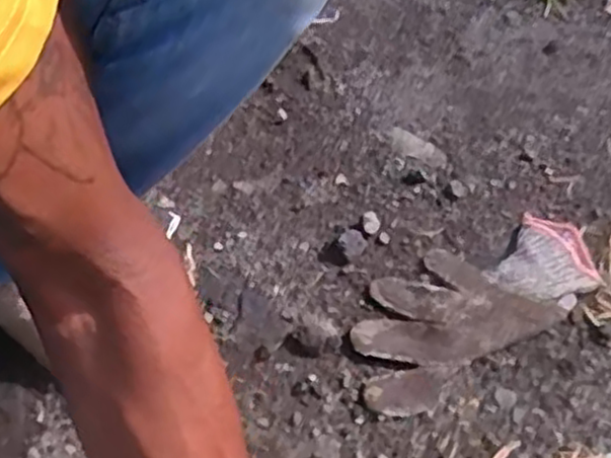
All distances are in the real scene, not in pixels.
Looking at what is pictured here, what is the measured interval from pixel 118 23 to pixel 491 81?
1.932 ft

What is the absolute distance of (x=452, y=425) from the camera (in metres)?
0.577

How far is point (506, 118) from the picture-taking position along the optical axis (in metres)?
0.792

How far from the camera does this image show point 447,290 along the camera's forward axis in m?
0.640

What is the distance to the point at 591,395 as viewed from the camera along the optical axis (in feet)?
1.966

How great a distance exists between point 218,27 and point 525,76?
587 mm

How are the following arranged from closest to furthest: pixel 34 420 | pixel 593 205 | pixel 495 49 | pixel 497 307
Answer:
pixel 34 420 → pixel 497 307 → pixel 593 205 → pixel 495 49

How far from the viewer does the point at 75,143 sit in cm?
29.4

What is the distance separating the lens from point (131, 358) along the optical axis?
0.336 metres

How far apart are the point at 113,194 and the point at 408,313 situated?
1.196 ft

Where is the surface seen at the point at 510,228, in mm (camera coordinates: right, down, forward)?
(189, 0, 702)

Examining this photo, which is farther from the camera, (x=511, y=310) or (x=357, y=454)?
(x=511, y=310)

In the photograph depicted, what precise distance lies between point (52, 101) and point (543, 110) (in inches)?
24.56

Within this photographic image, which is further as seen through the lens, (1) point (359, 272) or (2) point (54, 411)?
(1) point (359, 272)

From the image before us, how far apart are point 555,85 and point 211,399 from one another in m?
0.611

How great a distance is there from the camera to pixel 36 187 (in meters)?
0.286

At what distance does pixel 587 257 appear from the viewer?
67.8 centimetres

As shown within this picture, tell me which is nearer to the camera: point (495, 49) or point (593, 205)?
point (593, 205)

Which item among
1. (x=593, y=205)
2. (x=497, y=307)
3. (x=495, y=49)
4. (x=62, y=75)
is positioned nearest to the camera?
(x=62, y=75)

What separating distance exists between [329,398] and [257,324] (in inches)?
3.44

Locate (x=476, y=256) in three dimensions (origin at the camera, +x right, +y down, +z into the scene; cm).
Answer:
(15.3, 2.5, 67.7)

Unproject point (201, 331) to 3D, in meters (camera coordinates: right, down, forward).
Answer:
(-0.049, 0.049, 0.353)

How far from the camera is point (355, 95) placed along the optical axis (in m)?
0.796
